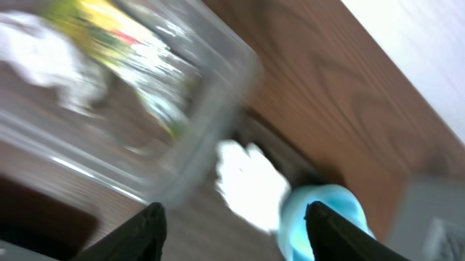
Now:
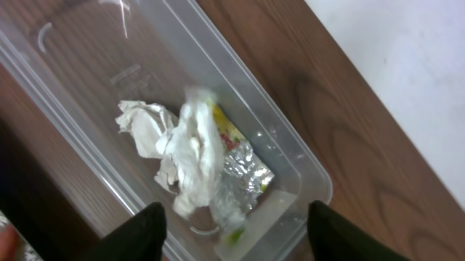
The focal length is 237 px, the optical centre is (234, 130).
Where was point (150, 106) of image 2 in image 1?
[7, 13]
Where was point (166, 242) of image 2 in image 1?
[104, 168]
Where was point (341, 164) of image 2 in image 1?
[277, 44]
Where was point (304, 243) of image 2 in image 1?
[253, 132]
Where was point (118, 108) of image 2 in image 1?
out of view
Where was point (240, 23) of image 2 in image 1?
out of view
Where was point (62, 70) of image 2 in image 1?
out of view
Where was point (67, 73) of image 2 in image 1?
out of view
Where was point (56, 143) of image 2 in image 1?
out of view
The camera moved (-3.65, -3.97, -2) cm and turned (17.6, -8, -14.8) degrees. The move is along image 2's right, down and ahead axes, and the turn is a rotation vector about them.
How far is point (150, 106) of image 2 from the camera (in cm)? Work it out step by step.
Match in image 1: (7, 13)
Lens distortion: small
Without the rotation = (7, 13) rotated by (-17.6, 8, 14.8) degrees = (104, 62)
Shift in x = 104 − 150 = -46 px
Pixels from centre = 104 − 234 = -130 px
Depth = (focal length × move right − pixels from centre × move ahead) ÷ shift = (237 × (-3.65) − (-130) × (-2)) ÷ (-46) = (-865.05 − 260) ÷ (-46) = -1125.05 ÷ (-46) = 24.5 cm
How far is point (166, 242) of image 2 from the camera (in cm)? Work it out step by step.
Match in image 1: (104, 168)
Lens distortion: small
Without the rotation = (104, 168) rotated by (-17.6, 8, 14.8) degrees = (121, 210)
Shift in x = 121 − 166 = -45 px
Pixels from centre = 121 − 234 = -113 px
Depth = (focal length × move right − pixels from centre × move ahead) ÷ shift = (237 × (-3.65) − (-113) × (-2)) ÷ (-45) = (-865.05 − 226) ÷ (-45) = -1091.05 ÷ (-45) = 24.2 cm
